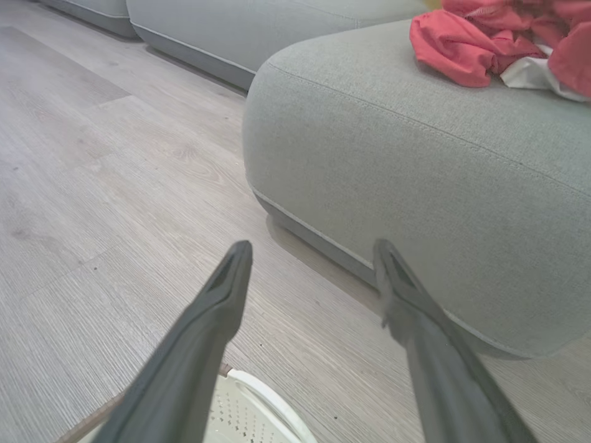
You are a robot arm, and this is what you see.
**Question:** Is the grey-green seat at (x=454, y=196) nearer the camera than point (x=235, y=229), or is it the reverse?
**Answer:** It looks like the grey-green seat at (x=454, y=196) is nearer.

**Question:** Which of point (x=468, y=149) or point (x=297, y=330) is the shorter distance from the camera?
**Answer:** Point (x=468, y=149), by the look of it.

**Question:** the depth at point (x=63, y=324), in centimeters?
**Answer:** Around 51 centimeters.

**Question:** What depth would a depth sensor at the camera report for point (x=387, y=177), in centimeters?
**Answer:** 39 centimeters, roughly.

**Question:** Depth check: which is nearer the camera, point (x=464, y=242) or point (x=289, y=287)?
**Answer:** Point (x=464, y=242), by the look of it.

**Question:** How far would I have to move to get from point (x=297, y=330) to point (x=387, y=177) in a straight line, in centimeters?
**Answer:** Somewhere around 30 centimeters.

